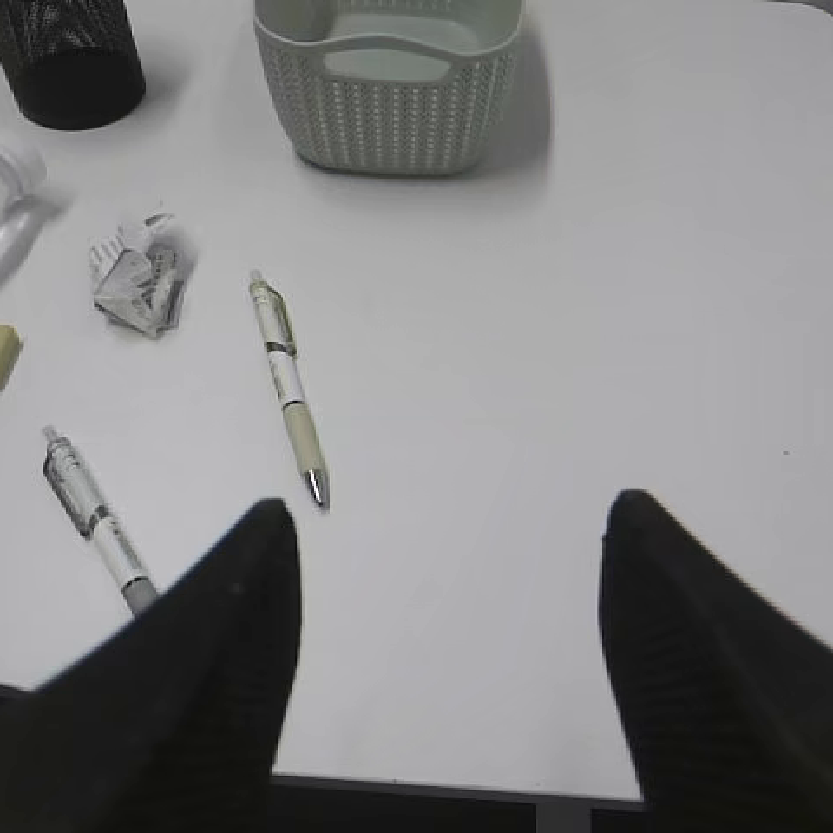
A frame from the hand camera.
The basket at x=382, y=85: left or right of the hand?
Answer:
left
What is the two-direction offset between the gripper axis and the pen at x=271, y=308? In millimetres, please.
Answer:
left by 89 mm, then down by 71 mm
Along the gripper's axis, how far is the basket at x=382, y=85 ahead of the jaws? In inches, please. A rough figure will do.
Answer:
15 in
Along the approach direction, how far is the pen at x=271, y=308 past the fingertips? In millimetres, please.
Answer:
316 mm
